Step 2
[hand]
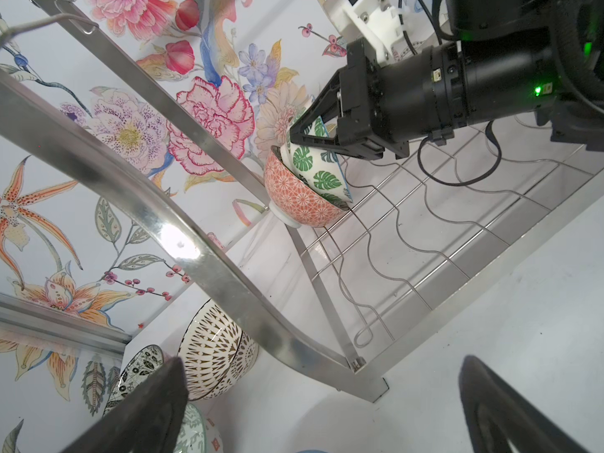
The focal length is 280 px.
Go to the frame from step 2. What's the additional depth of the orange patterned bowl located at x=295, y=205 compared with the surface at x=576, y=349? The extra depth of the orange patterned bowl located at x=295, y=205 over the surface at x=576, y=349 is 11.7 cm.
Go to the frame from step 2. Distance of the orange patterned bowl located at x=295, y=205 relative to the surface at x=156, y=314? Between the surface at x=156, y=314 and the orange patterned bowl located at x=295, y=205, the distance is 49.5 cm.
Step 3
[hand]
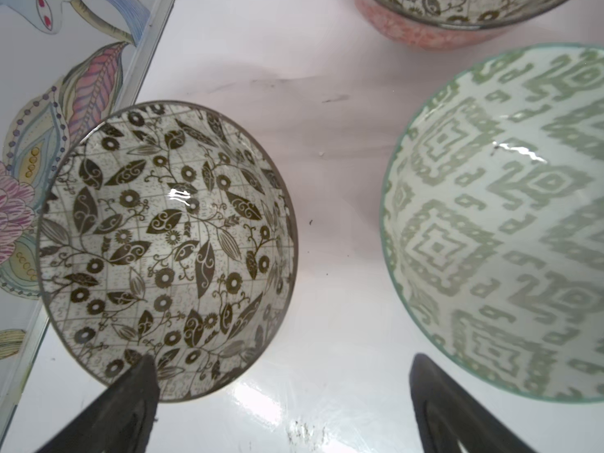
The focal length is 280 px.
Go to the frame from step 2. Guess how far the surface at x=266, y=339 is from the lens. The surface at x=266, y=339 has a depth from the camera of 17.3 cm.
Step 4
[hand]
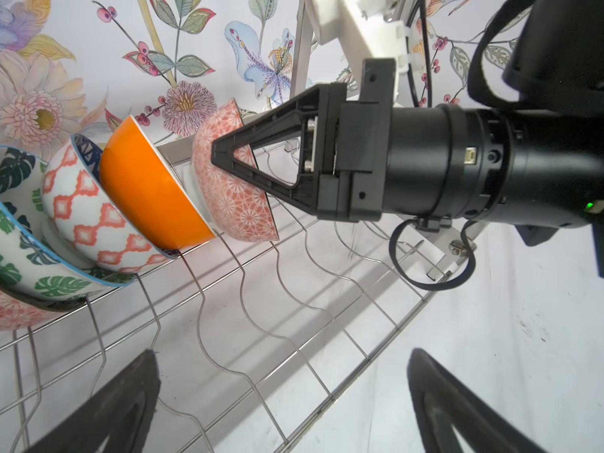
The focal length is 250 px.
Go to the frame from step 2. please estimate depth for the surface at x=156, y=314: The distance from the camera to the surface at x=156, y=314 comes out to 63.8 cm.
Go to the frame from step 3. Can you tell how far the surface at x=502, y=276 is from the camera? From the lens, the surface at x=502, y=276 is about 14.6 cm away.
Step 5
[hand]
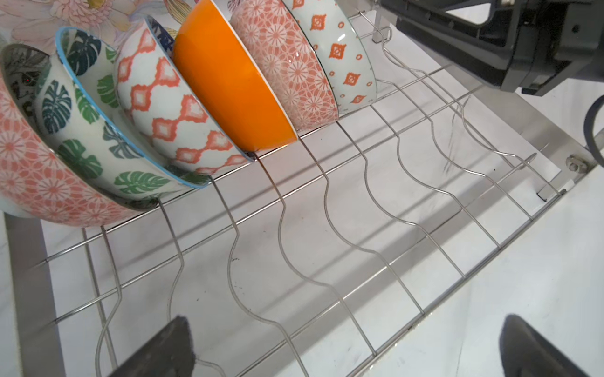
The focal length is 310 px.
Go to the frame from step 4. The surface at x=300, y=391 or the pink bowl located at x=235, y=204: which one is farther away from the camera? Of the surface at x=300, y=391 and the pink bowl located at x=235, y=204, the camera is farther from the surface at x=300, y=391.
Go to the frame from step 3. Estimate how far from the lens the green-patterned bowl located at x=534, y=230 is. From the lens, the green-patterned bowl located at x=534, y=230 is about 14.5 cm away.
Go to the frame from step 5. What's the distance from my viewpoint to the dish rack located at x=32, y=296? The dish rack located at x=32, y=296 appears at a camera distance of 20.6 cm.
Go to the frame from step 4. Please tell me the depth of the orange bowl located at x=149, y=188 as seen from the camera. The distance from the camera to the orange bowl located at x=149, y=188 is 16.9 cm.
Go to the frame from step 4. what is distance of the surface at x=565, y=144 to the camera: The distance between the lens and the surface at x=565, y=144 is 11.9 cm.
